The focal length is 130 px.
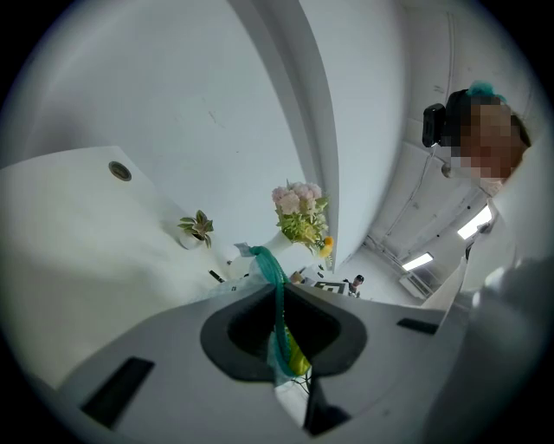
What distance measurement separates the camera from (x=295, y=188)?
0.29 m

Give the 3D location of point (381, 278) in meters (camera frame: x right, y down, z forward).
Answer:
(3.434, 1.903, 3.468)

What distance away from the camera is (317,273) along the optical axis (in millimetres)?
2086

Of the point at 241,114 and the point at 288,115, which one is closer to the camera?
the point at 241,114

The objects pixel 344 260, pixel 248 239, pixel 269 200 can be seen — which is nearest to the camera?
pixel 269 200

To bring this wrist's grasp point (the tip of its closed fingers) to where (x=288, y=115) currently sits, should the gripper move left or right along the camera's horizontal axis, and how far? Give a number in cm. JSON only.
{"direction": "right", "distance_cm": 4.0}

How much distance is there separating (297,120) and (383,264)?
5.12 meters

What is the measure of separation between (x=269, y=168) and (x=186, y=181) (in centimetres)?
38.5

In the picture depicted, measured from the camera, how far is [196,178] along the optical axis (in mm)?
460

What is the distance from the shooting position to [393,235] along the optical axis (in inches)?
107.94

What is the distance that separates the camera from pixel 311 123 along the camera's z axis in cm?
57.5

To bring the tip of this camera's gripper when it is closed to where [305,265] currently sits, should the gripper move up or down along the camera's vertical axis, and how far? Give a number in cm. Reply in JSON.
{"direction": "down", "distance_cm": 66.4}

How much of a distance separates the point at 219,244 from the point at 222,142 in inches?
15.39

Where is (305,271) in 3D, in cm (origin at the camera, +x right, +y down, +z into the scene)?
(43.8, 81.5, 201.3)

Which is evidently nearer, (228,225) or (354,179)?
(228,225)

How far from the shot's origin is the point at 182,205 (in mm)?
486

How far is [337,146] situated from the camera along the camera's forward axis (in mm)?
580

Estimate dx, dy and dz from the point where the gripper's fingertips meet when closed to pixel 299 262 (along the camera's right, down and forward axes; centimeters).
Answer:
(28.3, 51.2, 164.2)

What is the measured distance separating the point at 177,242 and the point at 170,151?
34.0 centimetres

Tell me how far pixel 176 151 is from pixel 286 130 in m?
0.48

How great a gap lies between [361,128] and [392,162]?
135.9 cm

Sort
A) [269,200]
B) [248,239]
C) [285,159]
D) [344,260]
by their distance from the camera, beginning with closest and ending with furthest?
[285,159] < [269,200] < [248,239] < [344,260]

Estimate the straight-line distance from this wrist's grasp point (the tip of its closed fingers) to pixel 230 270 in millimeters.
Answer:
283

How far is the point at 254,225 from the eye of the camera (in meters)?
0.82

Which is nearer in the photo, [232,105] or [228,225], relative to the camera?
[232,105]

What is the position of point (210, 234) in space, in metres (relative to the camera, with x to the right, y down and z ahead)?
(-0.245, 0.047, 0.441)

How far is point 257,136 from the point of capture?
0.49m
